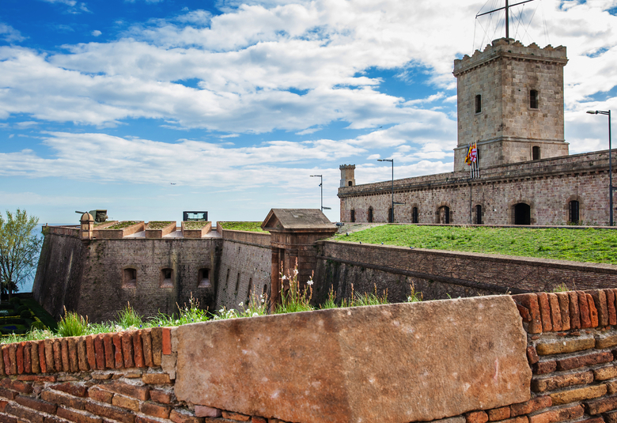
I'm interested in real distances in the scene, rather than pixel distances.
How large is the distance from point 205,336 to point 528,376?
2373mm

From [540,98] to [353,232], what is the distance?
1937cm

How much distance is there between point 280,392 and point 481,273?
8.22 metres

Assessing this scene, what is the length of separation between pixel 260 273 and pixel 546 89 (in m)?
23.6

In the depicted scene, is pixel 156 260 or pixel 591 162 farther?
pixel 156 260

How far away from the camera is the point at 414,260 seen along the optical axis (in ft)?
39.8

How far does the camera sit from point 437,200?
31.7 meters

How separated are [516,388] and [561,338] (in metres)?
0.62

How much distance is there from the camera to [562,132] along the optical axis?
32.1m

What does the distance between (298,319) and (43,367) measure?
2.63 metres

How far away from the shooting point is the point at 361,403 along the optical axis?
2782 millimetres

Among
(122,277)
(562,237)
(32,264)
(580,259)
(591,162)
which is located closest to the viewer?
(580,259)

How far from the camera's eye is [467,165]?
32.8 meters

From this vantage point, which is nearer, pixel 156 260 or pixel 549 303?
pixel 549 303

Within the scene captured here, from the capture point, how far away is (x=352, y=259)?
1473 cm

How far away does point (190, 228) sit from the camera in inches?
1251

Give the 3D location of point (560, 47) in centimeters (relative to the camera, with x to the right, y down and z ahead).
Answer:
(1711, -1113, 3147)

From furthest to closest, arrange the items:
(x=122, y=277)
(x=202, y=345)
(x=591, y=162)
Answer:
(x=122, y=277), (x=591, y=162), (x=202, y=345)

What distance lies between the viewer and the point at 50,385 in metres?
4.00

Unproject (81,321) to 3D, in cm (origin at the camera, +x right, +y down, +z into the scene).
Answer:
(-248, 120, 484)

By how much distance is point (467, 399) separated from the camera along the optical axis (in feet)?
10.2

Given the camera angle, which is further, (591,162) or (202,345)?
(591,162)

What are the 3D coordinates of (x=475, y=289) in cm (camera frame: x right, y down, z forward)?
(374, 176, 1026)
